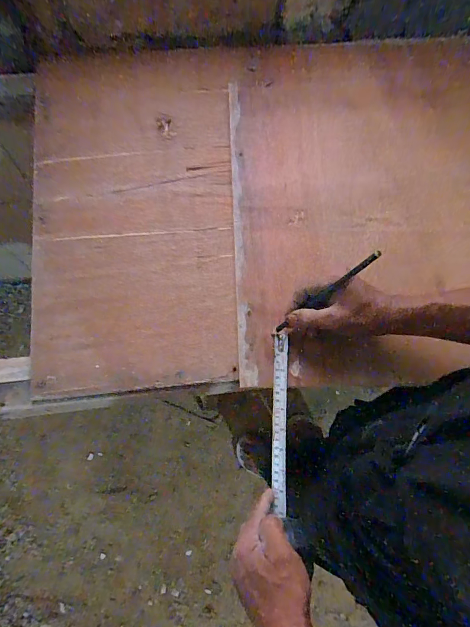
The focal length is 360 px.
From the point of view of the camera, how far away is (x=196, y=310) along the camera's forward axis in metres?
0.506

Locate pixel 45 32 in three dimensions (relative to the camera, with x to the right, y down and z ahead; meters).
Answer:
(-0.308, -0.441, 0.631)

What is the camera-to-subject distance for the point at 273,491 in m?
0.424

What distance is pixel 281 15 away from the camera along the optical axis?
690 millimetres

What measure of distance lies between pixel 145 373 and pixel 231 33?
0.622 meters

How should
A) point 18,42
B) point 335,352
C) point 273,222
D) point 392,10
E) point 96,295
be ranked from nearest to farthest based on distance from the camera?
point 335,352, point 96,295, point 273,222, point 18,42, point 392,10

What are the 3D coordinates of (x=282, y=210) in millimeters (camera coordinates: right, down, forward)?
(69, -145, 561)

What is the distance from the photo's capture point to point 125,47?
0.654 metres

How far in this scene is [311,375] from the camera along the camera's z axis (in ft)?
1.513

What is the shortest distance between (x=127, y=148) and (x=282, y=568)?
23.98 inches

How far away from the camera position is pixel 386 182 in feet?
1.990

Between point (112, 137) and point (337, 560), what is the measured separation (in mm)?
655

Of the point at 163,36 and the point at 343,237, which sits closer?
the point at 343,237

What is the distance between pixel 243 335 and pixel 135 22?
56.6cm

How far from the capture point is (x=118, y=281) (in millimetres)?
511

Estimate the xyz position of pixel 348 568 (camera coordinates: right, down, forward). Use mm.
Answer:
(120, 274, 352)

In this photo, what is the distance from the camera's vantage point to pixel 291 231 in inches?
21.67

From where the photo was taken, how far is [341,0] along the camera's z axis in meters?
0.687

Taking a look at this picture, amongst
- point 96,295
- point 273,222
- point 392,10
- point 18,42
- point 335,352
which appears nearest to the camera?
point 335,352

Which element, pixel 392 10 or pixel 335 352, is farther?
pixel 392 10

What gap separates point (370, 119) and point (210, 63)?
0.285 m

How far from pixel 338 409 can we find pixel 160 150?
0.477 meters

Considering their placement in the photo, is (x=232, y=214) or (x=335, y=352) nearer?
(x=335, y=352)
